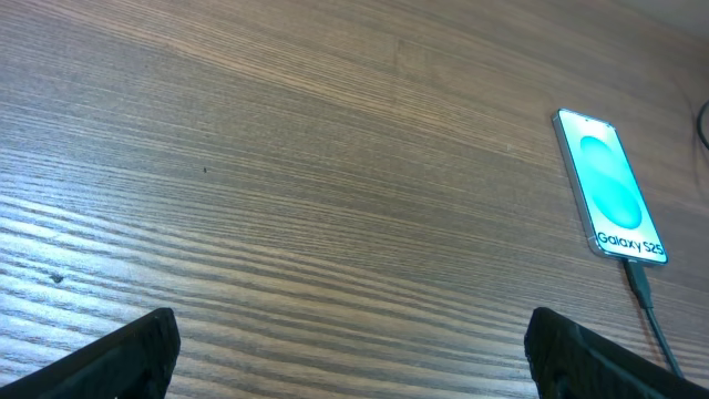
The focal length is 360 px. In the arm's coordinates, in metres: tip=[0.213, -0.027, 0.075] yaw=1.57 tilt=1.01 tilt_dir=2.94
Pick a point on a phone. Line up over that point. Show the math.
Phone: at (618, 226)
Spot straight below the gripper: (294, 361)
Gap right in the picture ≈ 0.244 m
Gap up in the picture ≈ 0.105 m
Picture right, in the arm's axes = (cos(yaw), sin(yaw)) = (cos(1.57), sin(1.57)) = (0.001, 1.000)
Picture up, in the arm's axes = (-sin(yaw), cos(yaw)) = (-1.000, 0.001)
Move = gap right * picture right + gap up * picture up = 0.244 * (0.001, 1.000) + 0.105 * (-1.000, 0.001) = (-0.105, 0.244) m
New position = tip + move = (0.213, -0.027) + (-0.105, 0.244) = (0.108, 0.217) m
Length of the move = sqrt((-0.105)^2 + 0.244^2) = 0.266 m
Lined up to begin with (within 0.02 m)? 0.266 >= 0.02, so no
